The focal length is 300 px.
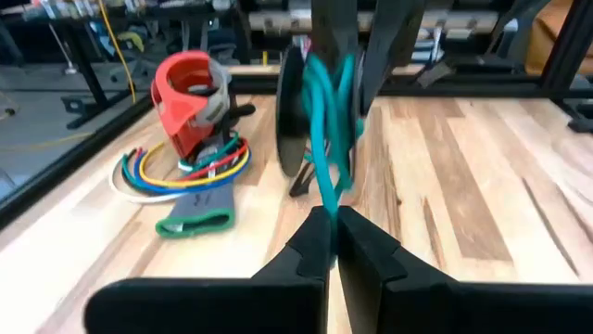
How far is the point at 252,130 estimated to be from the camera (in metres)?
0.493

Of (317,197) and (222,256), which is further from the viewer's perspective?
(317,197)

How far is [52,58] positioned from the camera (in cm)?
377.4

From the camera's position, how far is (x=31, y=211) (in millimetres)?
362

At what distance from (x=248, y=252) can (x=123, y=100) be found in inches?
123.93

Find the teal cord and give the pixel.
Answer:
(326, 197)

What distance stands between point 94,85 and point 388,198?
3.033m

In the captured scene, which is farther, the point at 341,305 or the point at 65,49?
the point at 65,49

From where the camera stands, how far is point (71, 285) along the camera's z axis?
27.5cm

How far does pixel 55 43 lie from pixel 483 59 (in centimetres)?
475.3

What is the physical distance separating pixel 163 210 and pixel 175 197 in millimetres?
20

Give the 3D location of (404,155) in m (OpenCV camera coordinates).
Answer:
(0.144, -0.020, 0.411)

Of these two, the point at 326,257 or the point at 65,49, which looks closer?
the point at 326,257

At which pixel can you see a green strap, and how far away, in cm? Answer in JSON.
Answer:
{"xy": [194, 223], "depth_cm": 32.0}

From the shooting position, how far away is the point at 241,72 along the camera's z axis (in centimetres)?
68.2

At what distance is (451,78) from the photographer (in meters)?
0.569

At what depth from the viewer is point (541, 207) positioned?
31.9cm

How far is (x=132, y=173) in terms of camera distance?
0.407 metres

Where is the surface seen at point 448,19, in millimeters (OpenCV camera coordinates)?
(102, -103, 202)
